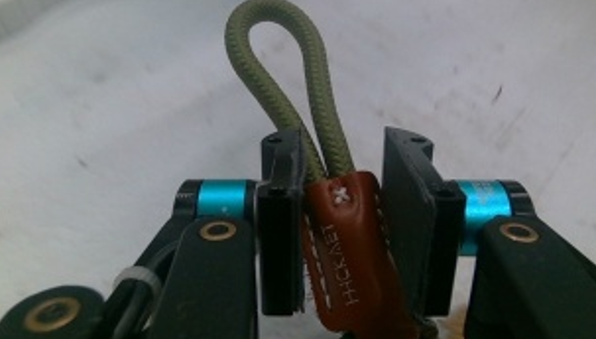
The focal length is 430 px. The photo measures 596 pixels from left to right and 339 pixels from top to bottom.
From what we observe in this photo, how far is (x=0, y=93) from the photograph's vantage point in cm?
16.1

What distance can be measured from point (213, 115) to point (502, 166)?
0.11 meters

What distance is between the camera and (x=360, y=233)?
0.09 metres

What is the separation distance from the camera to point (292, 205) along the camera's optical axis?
76 millimetres

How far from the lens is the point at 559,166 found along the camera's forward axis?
0.537 ft

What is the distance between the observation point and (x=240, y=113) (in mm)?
166

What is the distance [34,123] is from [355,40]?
135 mm

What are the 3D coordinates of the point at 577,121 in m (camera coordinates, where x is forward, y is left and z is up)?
(0.179, -0.119, 0.021)

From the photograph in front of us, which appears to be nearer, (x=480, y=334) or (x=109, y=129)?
(x=480, y=334)

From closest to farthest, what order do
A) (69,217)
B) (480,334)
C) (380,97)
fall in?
(480,334) → (69,217) → (380,97)

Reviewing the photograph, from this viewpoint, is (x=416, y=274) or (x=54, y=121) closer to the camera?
(x=416, y=274)

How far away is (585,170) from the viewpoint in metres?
0.16

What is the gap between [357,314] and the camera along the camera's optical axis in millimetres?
88

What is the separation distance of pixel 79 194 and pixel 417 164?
0.362ft

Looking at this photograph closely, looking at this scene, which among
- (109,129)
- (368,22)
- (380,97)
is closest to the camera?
(109,129)

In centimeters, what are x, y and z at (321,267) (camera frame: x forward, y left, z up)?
(9.1, -0.5, -2.1)

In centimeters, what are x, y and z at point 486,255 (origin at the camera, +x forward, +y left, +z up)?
(7.1, -3.2, -1.4)

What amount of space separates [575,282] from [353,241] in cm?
4.1

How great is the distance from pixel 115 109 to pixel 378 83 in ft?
0.35

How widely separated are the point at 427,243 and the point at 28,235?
0.392 feet

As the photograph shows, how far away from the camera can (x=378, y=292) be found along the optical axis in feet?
0.29

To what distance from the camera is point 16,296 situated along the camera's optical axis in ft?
0.40
